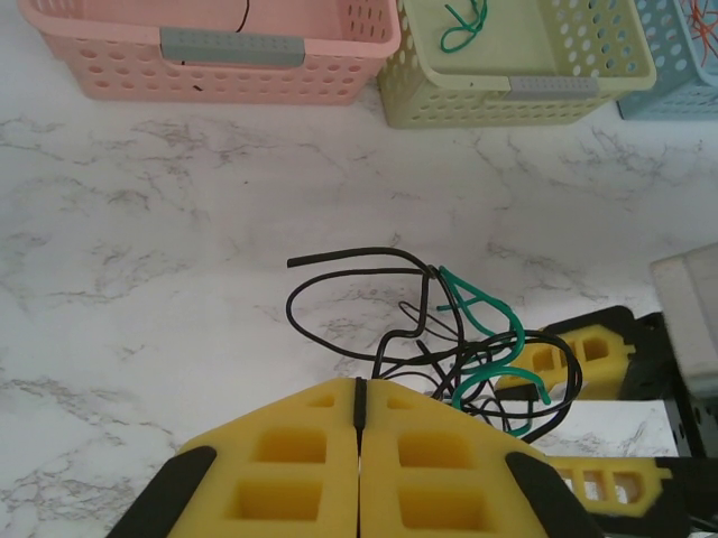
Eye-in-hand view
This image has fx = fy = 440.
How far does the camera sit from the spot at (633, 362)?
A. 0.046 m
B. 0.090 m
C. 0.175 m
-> C. 0.175 m
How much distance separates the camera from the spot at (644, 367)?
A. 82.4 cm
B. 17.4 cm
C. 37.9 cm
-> B. 17.4 cm
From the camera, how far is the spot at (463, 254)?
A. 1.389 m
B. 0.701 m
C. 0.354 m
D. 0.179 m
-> C. 0.354 m
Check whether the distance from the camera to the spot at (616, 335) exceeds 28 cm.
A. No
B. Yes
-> A. No
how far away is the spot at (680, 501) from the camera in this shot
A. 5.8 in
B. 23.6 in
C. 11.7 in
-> A. 5.8 in
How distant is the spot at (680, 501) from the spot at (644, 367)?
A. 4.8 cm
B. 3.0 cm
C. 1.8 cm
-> A. 4.8 cm
